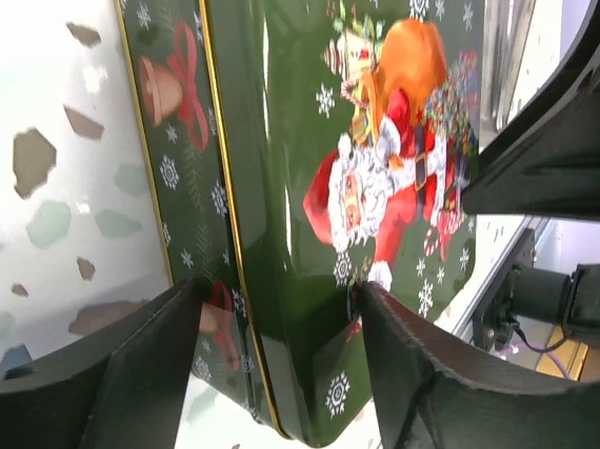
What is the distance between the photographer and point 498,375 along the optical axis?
0.07m

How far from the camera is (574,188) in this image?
185 millimetres

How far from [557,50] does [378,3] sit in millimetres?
573

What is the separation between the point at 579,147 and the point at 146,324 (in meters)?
0.18

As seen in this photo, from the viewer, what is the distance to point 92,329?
14.3 centimetres

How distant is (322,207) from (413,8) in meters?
0.09

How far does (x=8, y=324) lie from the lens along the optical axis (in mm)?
123

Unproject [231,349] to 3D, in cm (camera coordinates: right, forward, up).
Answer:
(-2.4, 14.1, -4.3)

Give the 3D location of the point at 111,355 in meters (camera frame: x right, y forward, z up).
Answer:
(-0.038, 0.081, -0.026)

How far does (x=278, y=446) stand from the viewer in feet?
0.76

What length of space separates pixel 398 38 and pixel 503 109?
1.041 feet

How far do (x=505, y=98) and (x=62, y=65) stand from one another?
40.1cm

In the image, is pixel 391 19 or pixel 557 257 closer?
pixel 391 19

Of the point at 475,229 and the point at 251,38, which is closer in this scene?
the point at 251,38

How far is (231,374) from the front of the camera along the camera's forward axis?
147 mm

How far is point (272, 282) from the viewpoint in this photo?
115mm

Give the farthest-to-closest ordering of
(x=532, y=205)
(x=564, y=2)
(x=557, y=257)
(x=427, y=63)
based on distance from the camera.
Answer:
(x=557, y=257) > (x=564, y=2) > (x=532, y=205) > (x=427, y=63)

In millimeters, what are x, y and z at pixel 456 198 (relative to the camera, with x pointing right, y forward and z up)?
(78, 205, 13)

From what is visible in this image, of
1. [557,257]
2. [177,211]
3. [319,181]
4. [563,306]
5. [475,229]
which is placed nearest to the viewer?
[319,181]

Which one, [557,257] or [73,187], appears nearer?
[73,187]

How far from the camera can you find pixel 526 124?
0.21m

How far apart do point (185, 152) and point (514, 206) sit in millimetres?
161

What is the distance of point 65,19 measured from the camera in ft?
0.40
